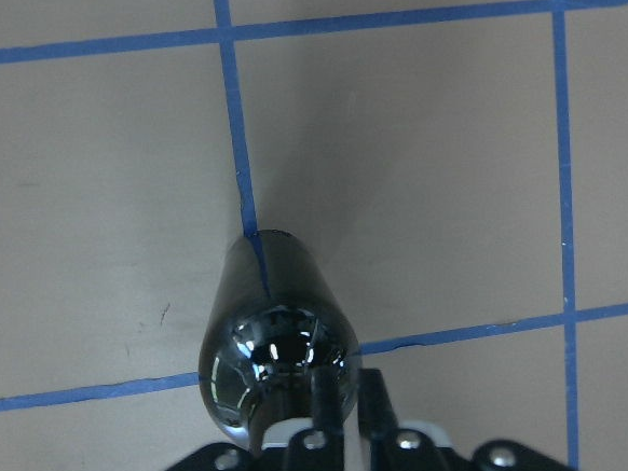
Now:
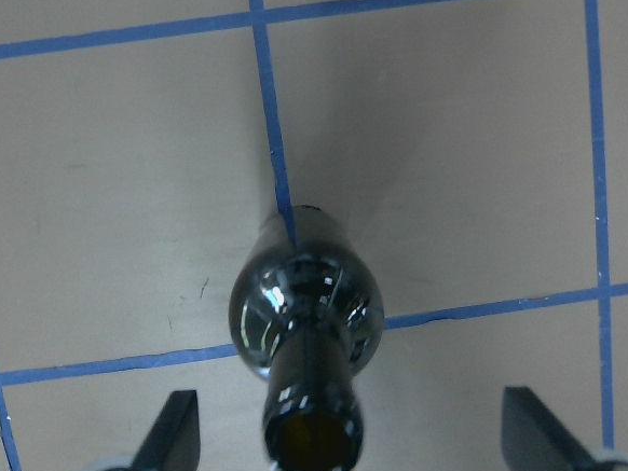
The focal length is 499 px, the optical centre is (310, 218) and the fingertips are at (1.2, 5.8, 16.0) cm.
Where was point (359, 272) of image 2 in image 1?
[335, 318]
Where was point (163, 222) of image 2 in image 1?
[122, 245]
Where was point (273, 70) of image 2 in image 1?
[240, 89]
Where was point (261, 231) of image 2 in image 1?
[227, 257]
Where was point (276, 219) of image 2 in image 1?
[243, 245]
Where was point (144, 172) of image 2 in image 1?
[101, 192]
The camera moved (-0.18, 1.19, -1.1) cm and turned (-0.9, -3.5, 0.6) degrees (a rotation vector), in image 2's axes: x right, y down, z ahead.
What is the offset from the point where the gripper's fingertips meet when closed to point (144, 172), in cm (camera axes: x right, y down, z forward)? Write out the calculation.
Match in image 1: (101, 192)
Lens distortion: small
With the camera's turn undone = (101, 192) rotated by (0.9, 3.5, -0.6) degrees = (136, 187)
Shift in y = 187 - 172 = 15 px
Pixels from centre = 187 - 218 = -31 px
Depth = (focal length · move down - pixels from centre · move ahead) / shift = (499 · 1.19 - (-31) · (-1.1)) / 15 = (593.81 - 34.1) / 15 = 559.71 / 15 = 37.3 cm
Right of the camera = (x - centre x) · depth / focal length = (144 - 310) · 37.3 / 499 = -12.4 cm
Down from the camera = (y - centre y) · depth / focal length = (172 - 218) · 37.3 / 499 = -3.4 cm
From the fingertips = (right, down, depth) - fingertips = (-12.4, -3.4, 37.3) - (1.2, 5.8, 16.0) = (-13.6, -9.2, 21.3) cm
Would closing now pinch that exact spot? no
